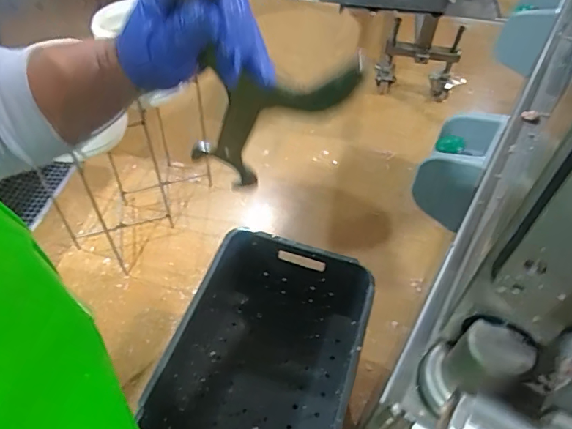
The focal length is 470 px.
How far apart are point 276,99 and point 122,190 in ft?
5.11

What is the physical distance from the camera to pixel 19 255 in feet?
0.73

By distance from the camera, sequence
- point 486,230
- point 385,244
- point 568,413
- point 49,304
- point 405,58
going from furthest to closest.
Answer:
1. point 405,58
2. point 385,244
3. point 486,230
4. point 568,413
5. point 49,304

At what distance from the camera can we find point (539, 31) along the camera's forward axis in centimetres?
114.6

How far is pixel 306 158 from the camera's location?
1950mm

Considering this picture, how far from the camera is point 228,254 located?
1194mm

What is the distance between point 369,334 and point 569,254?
118.9 centimetres

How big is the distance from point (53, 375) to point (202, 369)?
0.93 metres

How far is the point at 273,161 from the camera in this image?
1.94 metres

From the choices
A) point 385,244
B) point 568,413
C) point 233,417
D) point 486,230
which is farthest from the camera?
point 385,244

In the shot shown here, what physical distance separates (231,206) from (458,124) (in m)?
1.04

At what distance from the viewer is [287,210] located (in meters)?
1.86

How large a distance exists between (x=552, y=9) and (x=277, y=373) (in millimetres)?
1070

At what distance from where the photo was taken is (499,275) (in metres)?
0.37

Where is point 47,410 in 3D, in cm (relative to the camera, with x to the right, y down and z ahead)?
(-11.8, 9.7, 22.8)

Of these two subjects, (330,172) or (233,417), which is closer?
(233,417)

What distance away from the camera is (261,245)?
44.13 inches

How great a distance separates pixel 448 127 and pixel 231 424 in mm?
782

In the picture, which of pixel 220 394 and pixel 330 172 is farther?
pixel 330 172

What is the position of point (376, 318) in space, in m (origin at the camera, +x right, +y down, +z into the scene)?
(0.286, 0.333, 1.495)

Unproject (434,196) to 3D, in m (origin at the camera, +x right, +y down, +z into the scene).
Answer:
(0.259, -0.031, 0.823)

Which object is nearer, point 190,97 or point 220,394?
point 220,394

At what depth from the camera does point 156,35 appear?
0.30m
